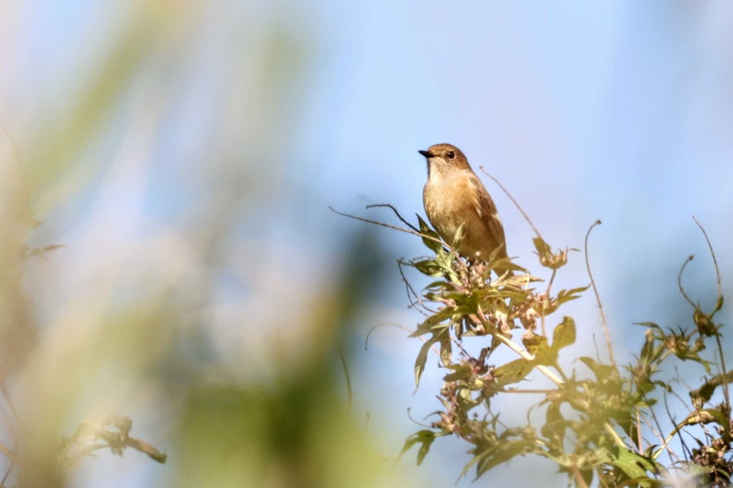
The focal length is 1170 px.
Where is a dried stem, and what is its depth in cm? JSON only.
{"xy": [600, 303], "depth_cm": 105.0}
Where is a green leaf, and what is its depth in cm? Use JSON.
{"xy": [504, 454], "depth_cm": 111.1}
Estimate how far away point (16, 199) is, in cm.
97.1
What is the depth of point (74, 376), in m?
0.959
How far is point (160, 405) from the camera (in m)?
0.960
